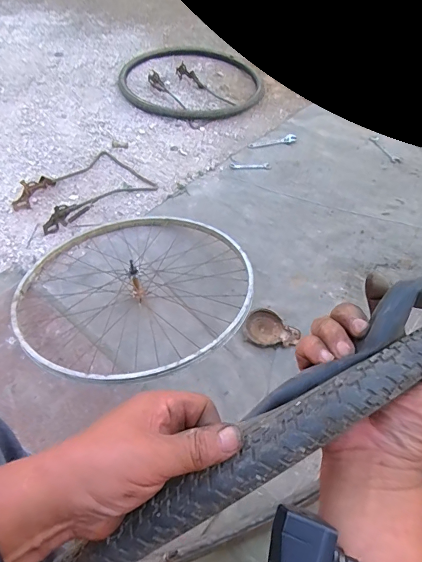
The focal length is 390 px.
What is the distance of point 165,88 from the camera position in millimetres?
1605

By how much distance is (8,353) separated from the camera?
0.924 metres

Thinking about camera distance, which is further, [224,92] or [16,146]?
[224,92]

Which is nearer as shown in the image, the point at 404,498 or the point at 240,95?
the point at 404,498

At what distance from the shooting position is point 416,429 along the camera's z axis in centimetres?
25.7

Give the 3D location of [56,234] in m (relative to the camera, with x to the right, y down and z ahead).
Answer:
(-0.459, -0.139, 1.172)

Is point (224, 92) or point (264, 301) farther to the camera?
point (224, 92)

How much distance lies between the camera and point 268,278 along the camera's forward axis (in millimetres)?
1095

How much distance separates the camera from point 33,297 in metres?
1.012

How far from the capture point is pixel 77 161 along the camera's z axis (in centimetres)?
135.2

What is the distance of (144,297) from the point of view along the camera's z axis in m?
1.008

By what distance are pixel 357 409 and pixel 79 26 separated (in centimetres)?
211.9

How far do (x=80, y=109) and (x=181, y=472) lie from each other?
1543 millimetres

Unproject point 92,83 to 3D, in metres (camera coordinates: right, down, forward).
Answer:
(-0.480, -0.806, 1.604)

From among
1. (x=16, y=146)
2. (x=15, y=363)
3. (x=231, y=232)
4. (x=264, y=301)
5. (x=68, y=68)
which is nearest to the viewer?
(x=15, y=363)

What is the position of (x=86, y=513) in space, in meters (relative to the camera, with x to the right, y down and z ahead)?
(-0.074, 0.138, 0.234)

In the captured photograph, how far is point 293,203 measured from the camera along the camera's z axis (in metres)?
1.285

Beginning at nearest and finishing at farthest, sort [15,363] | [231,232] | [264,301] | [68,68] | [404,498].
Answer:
1. [404,498]
2. [15,363]
3. [264,301]
4. [231,232]
5. [68,68]

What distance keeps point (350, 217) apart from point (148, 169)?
690 mm

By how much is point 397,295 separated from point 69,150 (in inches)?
52.74

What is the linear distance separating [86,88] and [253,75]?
2.343ft

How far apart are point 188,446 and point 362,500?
0.120m

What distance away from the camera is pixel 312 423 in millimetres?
246
